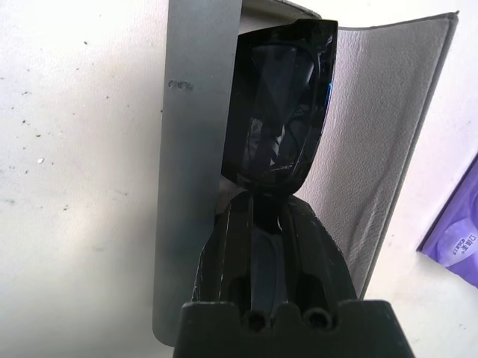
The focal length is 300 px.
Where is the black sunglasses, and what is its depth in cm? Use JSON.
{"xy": [280, 112], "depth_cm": 11.2}
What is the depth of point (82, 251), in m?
0.127
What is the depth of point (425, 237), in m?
0.216
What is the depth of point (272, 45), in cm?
10.7
